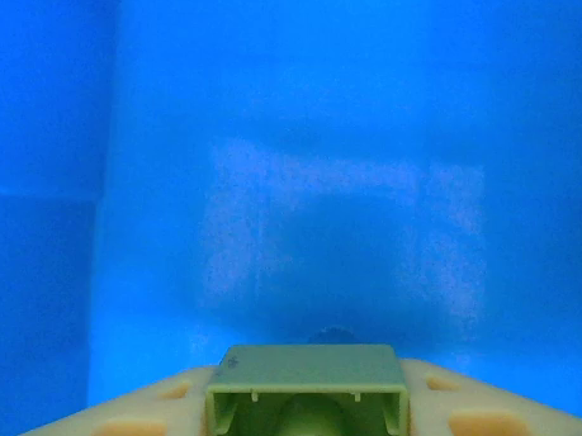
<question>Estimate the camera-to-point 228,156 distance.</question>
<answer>Estimated at 12.8 cm.</answer>
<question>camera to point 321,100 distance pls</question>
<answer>Close to 12.6 cm.</answer>
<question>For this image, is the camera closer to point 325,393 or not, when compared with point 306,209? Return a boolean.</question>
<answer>True</answer>
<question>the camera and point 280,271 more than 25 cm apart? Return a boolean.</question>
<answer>False</answer>
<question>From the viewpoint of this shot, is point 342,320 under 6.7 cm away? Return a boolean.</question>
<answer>False</answer>
